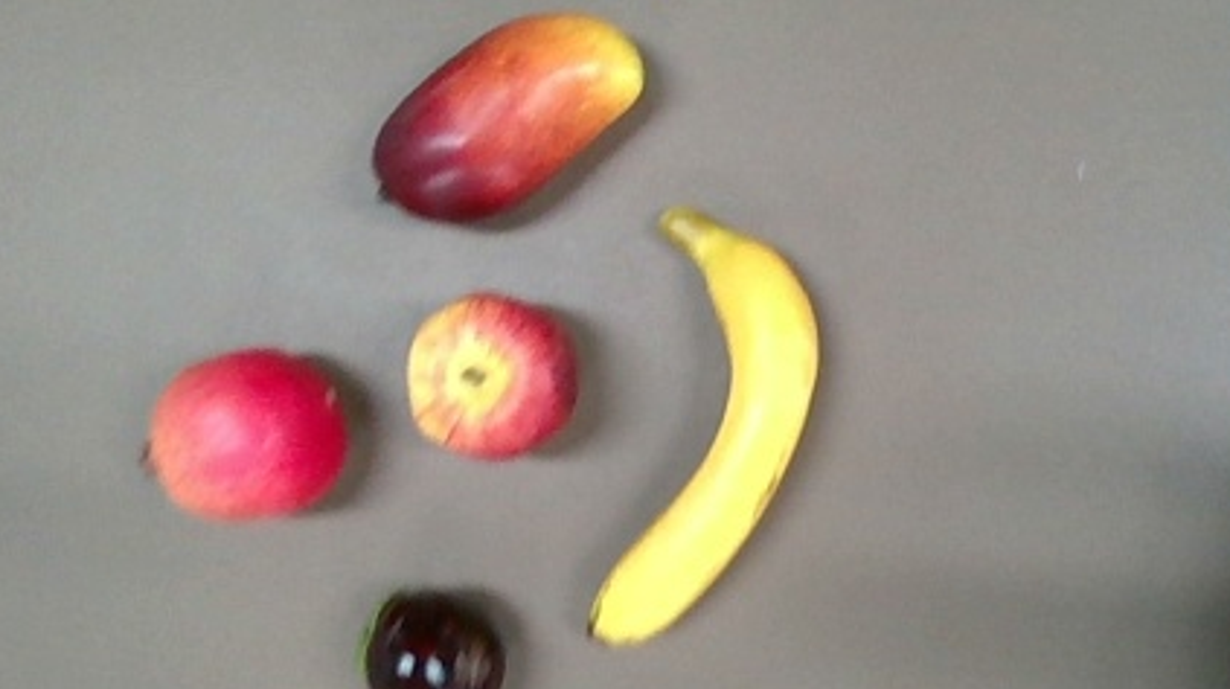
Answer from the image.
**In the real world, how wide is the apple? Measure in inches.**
The physical width of the apple comes out to 2.6 inches.

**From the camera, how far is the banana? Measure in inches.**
Looking through the camera, the banana is about 18.7 inches away.

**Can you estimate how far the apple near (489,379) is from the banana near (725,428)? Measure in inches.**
The segment joining the banana and the apple has a length of 4.0 inches.

